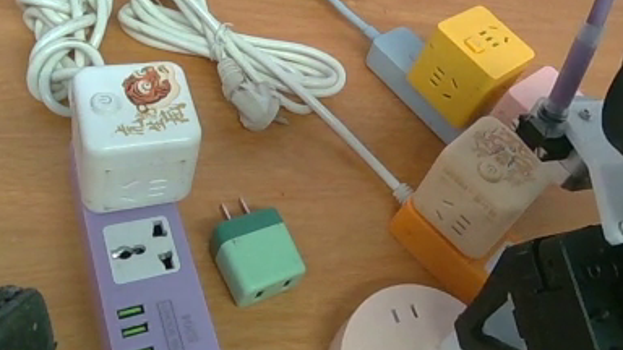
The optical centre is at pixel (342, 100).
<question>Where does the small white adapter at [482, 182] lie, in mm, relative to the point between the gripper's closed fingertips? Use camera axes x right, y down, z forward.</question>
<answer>[79, 12, 265]</answer>
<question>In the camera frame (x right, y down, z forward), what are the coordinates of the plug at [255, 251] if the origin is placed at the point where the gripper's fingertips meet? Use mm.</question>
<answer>[-49, 51, 260]</answer>
